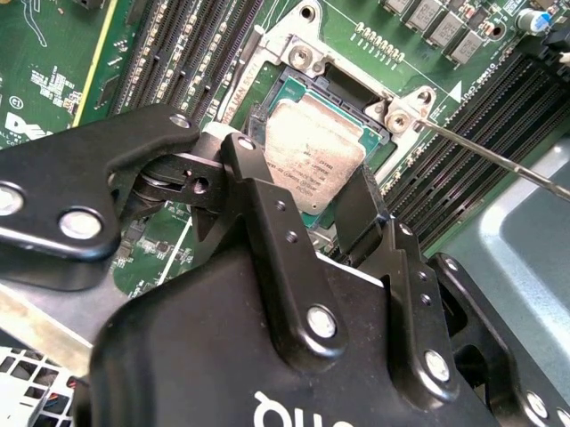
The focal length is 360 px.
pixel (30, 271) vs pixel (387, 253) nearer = Pixel (30, 271).
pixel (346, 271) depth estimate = 0.09 meters.
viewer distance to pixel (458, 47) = 0.13 meters.
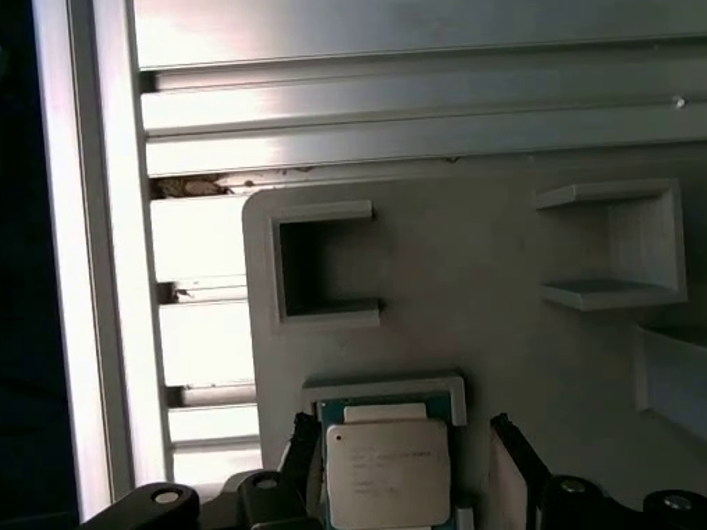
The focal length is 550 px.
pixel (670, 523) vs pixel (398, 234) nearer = Pixel (670, 523).
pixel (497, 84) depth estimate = 0.21 meters.
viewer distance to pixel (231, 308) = 0.21 meters.
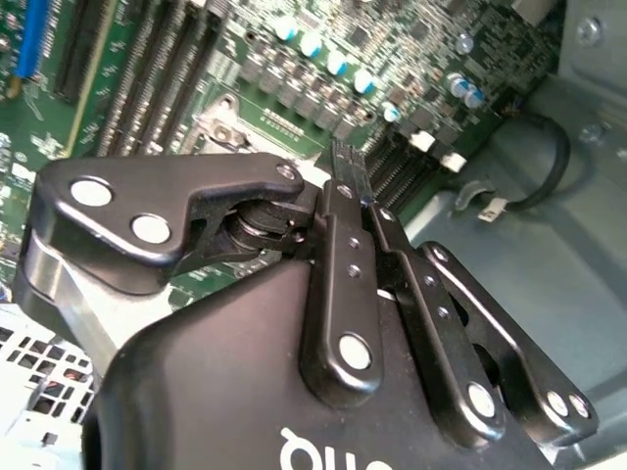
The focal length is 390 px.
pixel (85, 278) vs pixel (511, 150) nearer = Pixel (85, 278).
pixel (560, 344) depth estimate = 0.13 meters.
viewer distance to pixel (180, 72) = 0.18 meters.
